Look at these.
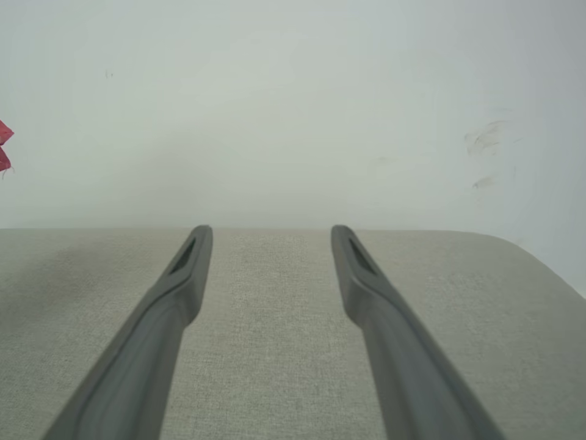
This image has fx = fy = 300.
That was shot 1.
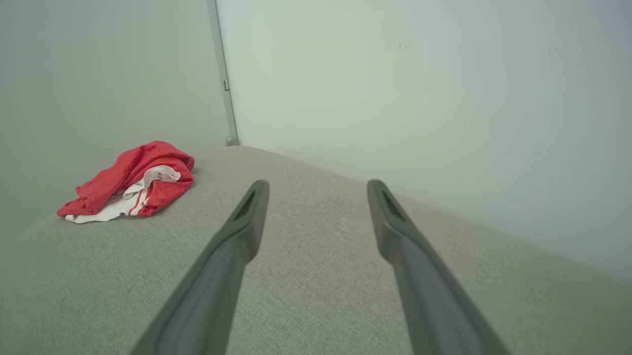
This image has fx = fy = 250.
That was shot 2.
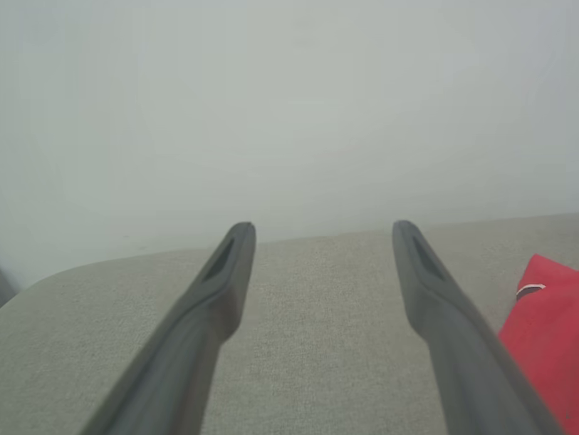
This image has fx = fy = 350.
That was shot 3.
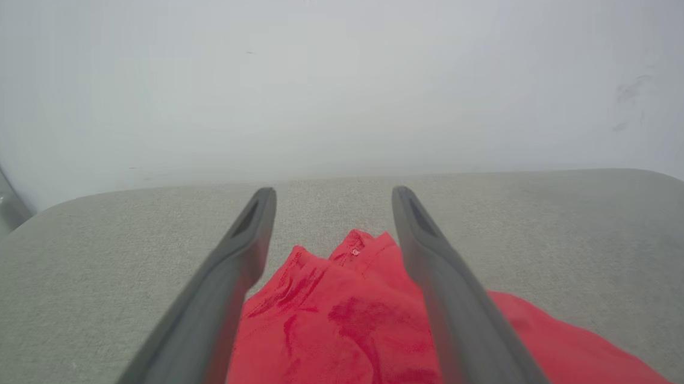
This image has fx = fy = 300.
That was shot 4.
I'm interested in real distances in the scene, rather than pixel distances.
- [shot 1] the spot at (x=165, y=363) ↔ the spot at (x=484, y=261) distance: 459mm
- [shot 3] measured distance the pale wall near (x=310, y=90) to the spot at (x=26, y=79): 453mm
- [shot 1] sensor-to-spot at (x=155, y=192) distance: 663mm
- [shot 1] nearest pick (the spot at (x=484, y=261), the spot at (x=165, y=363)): The spot at (x=165, y=363)
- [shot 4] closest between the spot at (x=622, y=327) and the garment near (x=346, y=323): The garment near (x=346, y=323)
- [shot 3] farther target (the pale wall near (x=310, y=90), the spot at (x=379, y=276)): The pale wall near (x=310, y=90)
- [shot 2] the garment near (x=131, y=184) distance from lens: 442mm
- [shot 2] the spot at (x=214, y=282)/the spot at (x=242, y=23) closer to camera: The spot at (x=214, y=282)
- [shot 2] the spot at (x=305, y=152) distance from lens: 818mm
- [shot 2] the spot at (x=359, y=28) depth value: 562mm
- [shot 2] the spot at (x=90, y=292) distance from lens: 281mm
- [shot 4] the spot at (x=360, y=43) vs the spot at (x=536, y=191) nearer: The spot at (x=536, y=191)
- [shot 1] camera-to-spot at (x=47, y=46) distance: 527mm
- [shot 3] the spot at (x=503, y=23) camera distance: 520mm
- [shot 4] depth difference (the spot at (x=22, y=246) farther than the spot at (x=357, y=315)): 113mm
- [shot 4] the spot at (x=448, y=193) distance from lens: 428mm
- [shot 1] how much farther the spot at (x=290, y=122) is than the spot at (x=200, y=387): 342mm
